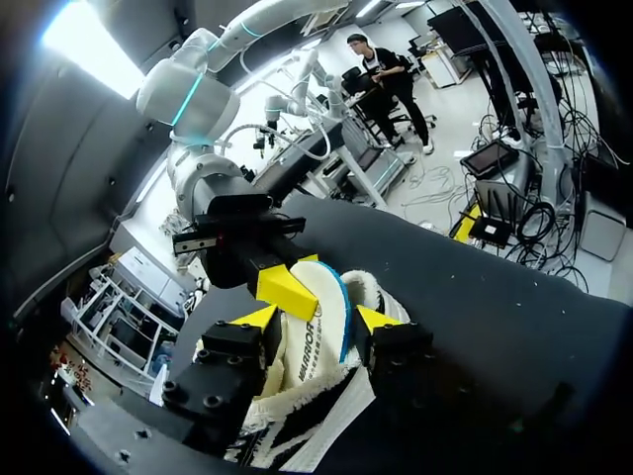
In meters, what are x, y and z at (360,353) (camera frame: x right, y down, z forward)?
(0.022, 0.063, 0.094)

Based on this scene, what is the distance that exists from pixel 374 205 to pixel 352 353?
5.184ft

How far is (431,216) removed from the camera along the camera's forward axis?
3.910 ft

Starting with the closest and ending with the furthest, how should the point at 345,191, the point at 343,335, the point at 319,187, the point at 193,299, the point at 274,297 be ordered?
the point at 343,335, the point at 274,297, the point at 193,299, the point at 345,191, the point at 319,187

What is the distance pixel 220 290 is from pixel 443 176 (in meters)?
1.572

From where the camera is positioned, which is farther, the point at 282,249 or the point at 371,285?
the point at 282,249

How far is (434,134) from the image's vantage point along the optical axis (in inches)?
70.79

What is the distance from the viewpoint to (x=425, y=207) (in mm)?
1279

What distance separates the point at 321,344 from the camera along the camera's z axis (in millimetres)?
108

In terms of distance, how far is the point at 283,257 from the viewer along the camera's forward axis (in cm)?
15.6

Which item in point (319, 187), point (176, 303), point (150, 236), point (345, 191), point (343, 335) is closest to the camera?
point (343, 335)

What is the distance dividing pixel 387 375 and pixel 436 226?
4.114ft

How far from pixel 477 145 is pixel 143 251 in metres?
5.532

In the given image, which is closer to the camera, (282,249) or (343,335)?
(343,335)

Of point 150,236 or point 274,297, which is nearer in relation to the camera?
point 274,297

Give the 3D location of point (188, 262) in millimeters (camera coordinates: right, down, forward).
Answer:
(-2796, 649, 3849)

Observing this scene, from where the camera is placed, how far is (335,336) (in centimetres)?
10.3

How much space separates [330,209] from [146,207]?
203.91 inches

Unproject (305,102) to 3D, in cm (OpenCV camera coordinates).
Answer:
(-8.5, -83.3, 115.3)

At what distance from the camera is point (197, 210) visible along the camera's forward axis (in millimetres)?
197

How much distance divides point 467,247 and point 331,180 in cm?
200.0

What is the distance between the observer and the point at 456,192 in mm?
1144

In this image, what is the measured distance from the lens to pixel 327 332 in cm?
10.8
